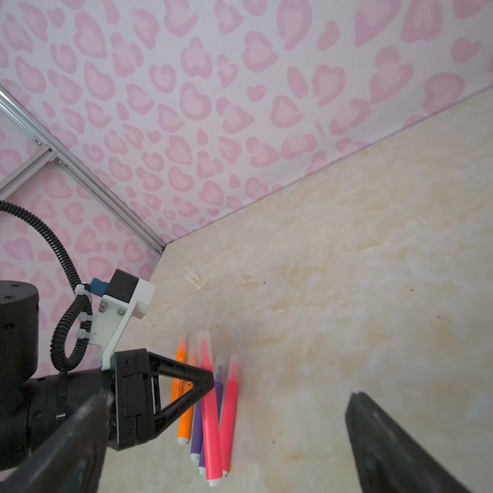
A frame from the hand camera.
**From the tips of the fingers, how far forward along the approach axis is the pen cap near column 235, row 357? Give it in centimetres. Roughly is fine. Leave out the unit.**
24

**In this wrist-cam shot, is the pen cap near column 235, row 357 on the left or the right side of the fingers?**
right

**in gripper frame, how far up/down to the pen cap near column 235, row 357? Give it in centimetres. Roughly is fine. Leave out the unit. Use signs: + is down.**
22

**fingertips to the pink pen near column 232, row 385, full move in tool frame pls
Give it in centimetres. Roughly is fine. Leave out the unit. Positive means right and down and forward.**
(1, 23, 20)

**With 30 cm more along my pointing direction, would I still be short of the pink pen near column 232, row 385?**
No

